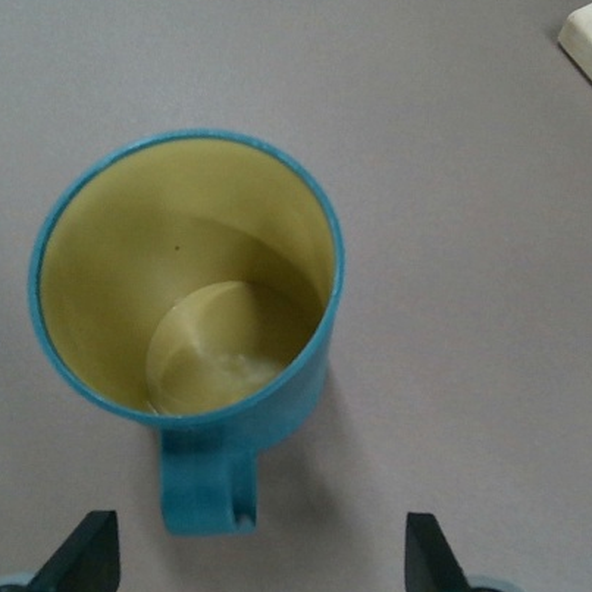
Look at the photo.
Is the cup at (191, 288) sitting left or right of the fingertips? left
Check the wrist cam and decide if the hand goes up or down to aim at the cup at (191, 288). up
Along the gripper's pointing direction, would the cup at (191, 288) lie beyond a 30 millimetres advance? Write 1 for yes and 0 for no. 1
